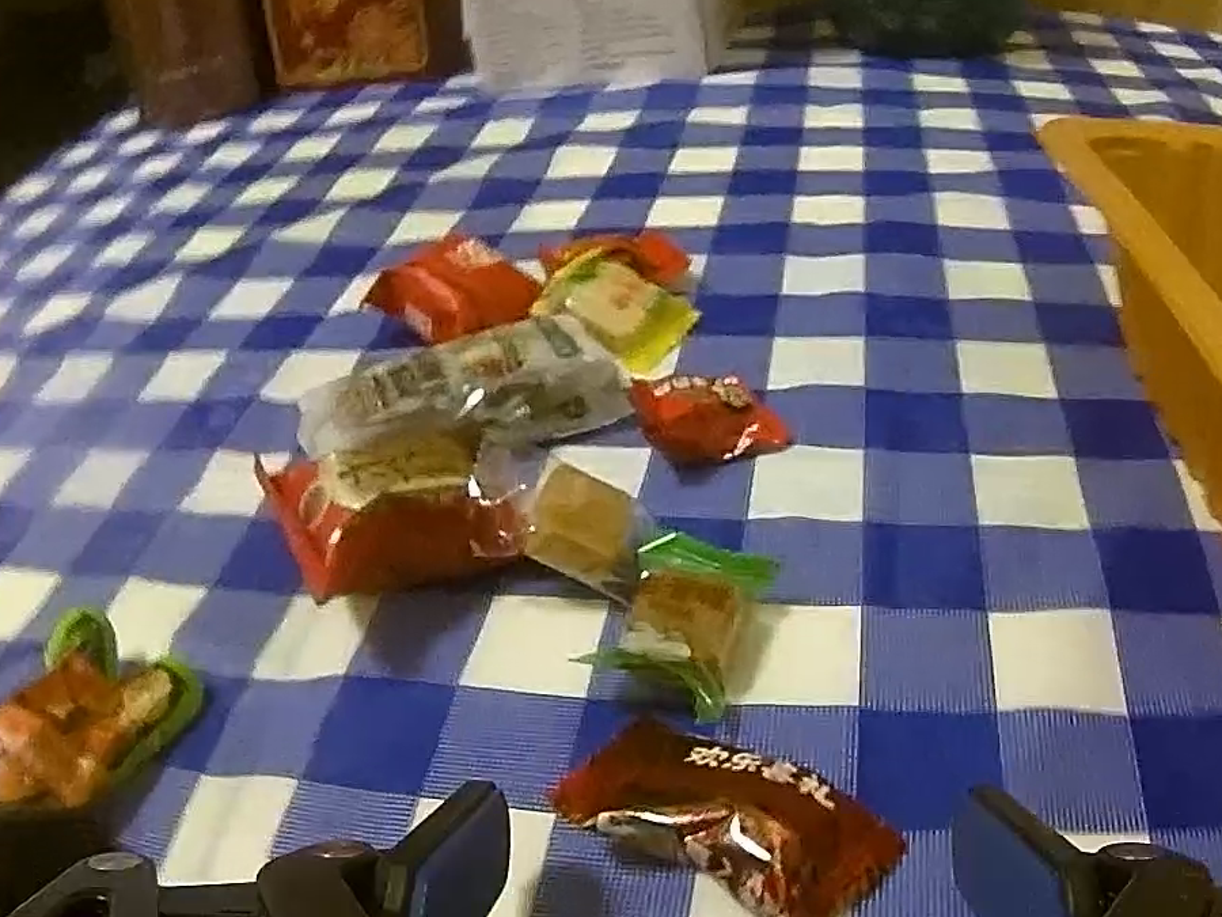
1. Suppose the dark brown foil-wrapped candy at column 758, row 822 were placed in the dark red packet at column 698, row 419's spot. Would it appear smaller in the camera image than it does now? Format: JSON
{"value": "yes"}
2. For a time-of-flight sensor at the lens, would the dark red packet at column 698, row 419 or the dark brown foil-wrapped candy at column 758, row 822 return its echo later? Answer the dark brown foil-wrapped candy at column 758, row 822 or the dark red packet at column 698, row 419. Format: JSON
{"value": "the dark red packet"}
